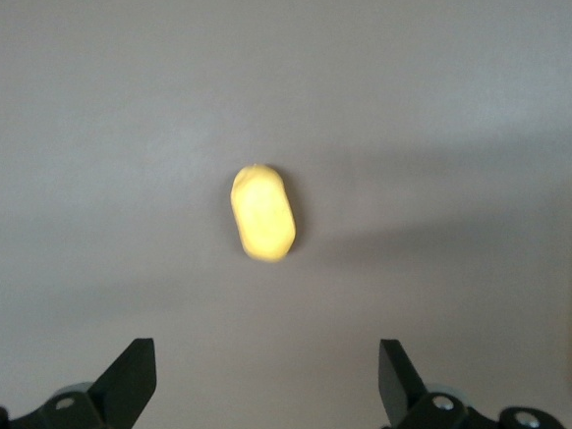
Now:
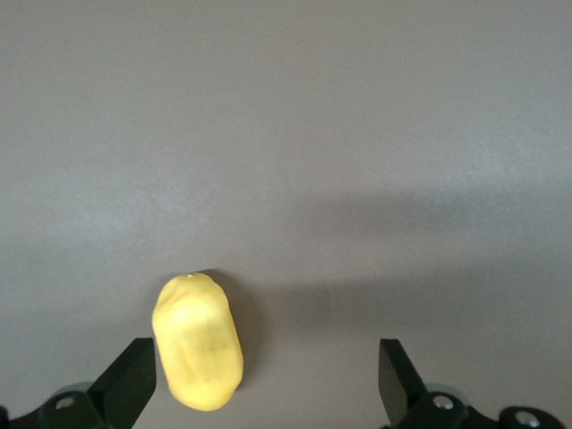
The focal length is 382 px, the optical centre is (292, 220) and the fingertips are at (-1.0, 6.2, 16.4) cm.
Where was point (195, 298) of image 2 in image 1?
[261, 178]
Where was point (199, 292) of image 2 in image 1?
[263, 174]
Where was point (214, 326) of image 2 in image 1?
[275, 197]
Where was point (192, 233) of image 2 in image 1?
[252, 138]
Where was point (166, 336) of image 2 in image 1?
[242, 204]
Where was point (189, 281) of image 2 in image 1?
[255, 167]
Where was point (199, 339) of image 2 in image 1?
[265, 206]
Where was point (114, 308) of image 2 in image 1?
[198, 197]
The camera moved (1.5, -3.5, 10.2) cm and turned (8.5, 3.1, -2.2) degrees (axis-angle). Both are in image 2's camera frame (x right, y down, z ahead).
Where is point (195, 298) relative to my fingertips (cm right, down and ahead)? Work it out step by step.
Same point in image 1: (261, 178)
Lens distortion: small
With the camera's turn undone = (261, 178) rotated by (-8.5, -3.1, 2.2) degrees = (241, 233)
Shift in y = 233 − 298 = -65 px
Pixels from centre = 233 − 220 = 13 px
Depth = (focal length × move down − pixels from centre × move ahead) / shift = (382 × (-3.5) − 13 × 10.2) / (-65) = (-1337 − 132.6) / (-65) = -1469.6 / (-65) = 22.6 cm
Right of the camera = (x − centre x) × depth / focal length = (195 − 292) × 22.6 / 382 = -5.7 cm
Down from the camera = (y − centre y) × depth / focal length = (298 − 220) × 22.6 / 382 = 4.6 cm
From the fingertips = (right, down, depth) − fingertips = (-5.7, 4.6, 22.6) − (-1.0, 6.2, 16.4) = (-4.7, -1.6, 6.2) cm
Between the fingers? no
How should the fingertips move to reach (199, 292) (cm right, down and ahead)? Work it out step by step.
Same point in image 1: (263, 174)
Lens distortion: small
With the camera's turn undone = (263, 174) rotated by (-8.5, -3.1, 2.2) degrees = (243, 229)
Shift in y = 229 − 292 = -63 px
Pixels from centre = 229 − 220 = 9 px
Depth = (focal length × move down − pixels from centre × move ahead) / shift = (382 × (-3.5) − 9 × 10.2) / (-63) = (-1337 − 91.8) / (-63) = -1428.8 / (-63) = 22.7 cm
Right of the camera = (x − centre x) × depth / focal length = (199 − 292) × 22.7 / 382 = -5.5 cm
Down from the camera = (y − centre y) × depth / focal length = (292 − 220) × 22.7 / 382 = 4.3 cm
From the fingertips = (right, down, depth) − fingertips = (-5.5, 4.3, 22.7) − (-1.0, 6.2, 16.4) = (-4.5, -1.9, 6.3) cm
Between the fingers? no
